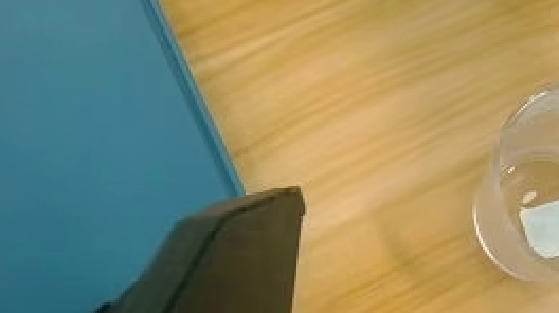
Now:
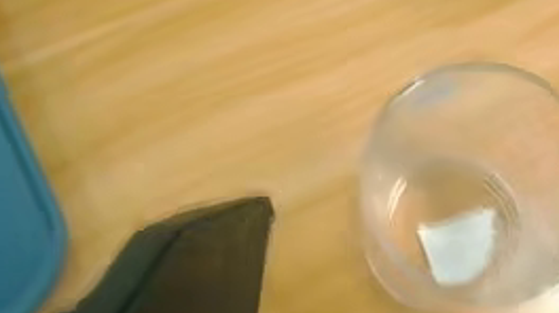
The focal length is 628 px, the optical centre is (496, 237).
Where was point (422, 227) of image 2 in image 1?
[522, 208]
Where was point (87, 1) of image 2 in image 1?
[255, 16]
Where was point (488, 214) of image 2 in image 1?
out of view
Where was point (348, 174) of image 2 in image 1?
[461, 162]
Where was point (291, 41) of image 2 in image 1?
[415, 47]
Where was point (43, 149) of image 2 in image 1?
[224, 139]
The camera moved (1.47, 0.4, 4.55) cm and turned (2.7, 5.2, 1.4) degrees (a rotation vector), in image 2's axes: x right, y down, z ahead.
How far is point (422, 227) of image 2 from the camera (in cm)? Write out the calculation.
In image 1: (522, 208)
Lens distortion: small
Without the rotation = (522, 208) rotated by (-2.7, -5.2, -1.4) degrees = (465, 238)
Disparity in x = 465 − 422 = 43 px
Pixels from centre = 465 − 496 = -31 px
Depth = (focal length × move right − pixels from centre × move ahead) / disparity = (628 × 1.47 − (-31) × 4.55) / 43 = (923.16 − (-141.05)) / 43 = 1064.21 / 43 = 24.7 cm
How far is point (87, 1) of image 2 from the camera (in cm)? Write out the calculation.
In image 1: (255, 16)
Lens distortion: small
Without the rotation = (255, 16) rotated by (-2.7, -5.2, -1.4) degrees = (186, 47)
Disparity in x = 186 − 87 = 99 px
Pixels from centre = 186 − 496 = -310 px
Depth = (focal length × move right − pixels from centre × move ahead) / disparity = (628 × 1.47 − (-310) × 4.55) / 99 = (923.16 − (-1410.5)) / 99 = 2333.66 / 99 = 23.6 cm
